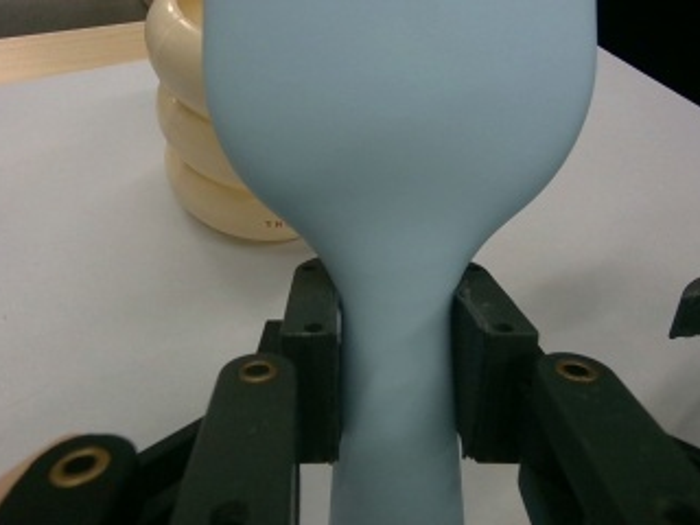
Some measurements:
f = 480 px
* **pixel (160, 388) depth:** 0.19 m
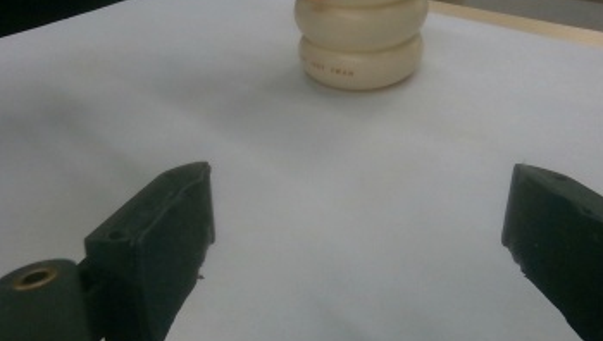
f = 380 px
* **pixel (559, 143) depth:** 0.23 m
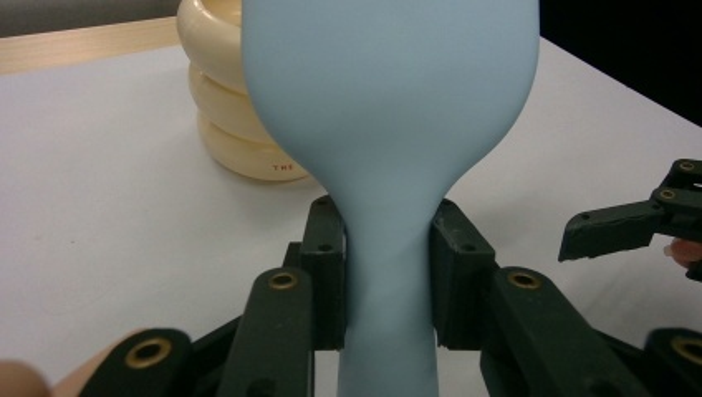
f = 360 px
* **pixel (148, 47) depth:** 0.36 m
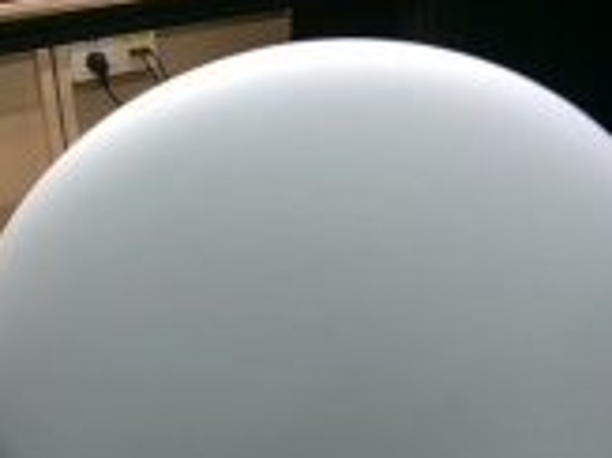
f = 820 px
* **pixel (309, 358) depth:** 0.07 m
